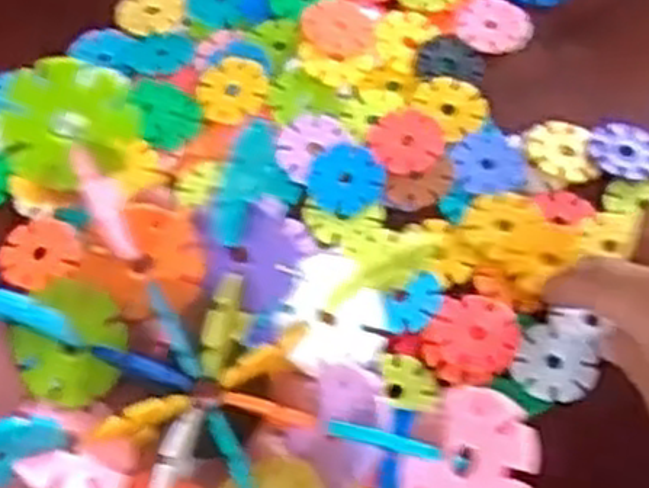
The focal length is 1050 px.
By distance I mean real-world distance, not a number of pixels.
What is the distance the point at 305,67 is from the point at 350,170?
0.052 meters

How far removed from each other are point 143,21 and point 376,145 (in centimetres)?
13.3

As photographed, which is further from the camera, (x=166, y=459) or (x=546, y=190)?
(x=546, y=190)

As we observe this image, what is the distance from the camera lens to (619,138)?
450 millimetres

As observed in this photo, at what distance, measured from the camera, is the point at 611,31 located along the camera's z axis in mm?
491

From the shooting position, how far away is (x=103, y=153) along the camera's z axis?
0.249m

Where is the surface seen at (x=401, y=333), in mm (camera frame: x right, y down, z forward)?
(29, 35, 405)

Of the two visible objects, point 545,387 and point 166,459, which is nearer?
point 166,459

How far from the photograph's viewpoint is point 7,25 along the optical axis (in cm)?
49.2

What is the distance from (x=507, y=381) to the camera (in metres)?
0.393

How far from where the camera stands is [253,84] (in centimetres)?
45.8

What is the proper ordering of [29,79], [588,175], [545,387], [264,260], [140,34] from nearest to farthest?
[29,79], [264,260], [545,387], [588,175], [140,34]

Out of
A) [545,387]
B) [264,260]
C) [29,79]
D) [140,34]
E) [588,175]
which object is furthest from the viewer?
[140,34]

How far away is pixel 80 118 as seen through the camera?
0.801 ft

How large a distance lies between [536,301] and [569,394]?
40 millimetres

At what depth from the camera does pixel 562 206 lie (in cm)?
43.7

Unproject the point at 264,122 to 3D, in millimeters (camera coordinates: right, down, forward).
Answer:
(-26, -52, 452)

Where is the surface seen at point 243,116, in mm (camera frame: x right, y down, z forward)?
(-35, -55, 455)

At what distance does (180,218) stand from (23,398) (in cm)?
5.9

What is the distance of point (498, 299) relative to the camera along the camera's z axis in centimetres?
41.2

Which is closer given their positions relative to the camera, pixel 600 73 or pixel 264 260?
pixel 264 260

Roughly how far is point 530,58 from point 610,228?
9.7cm

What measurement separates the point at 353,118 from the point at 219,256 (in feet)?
0.660
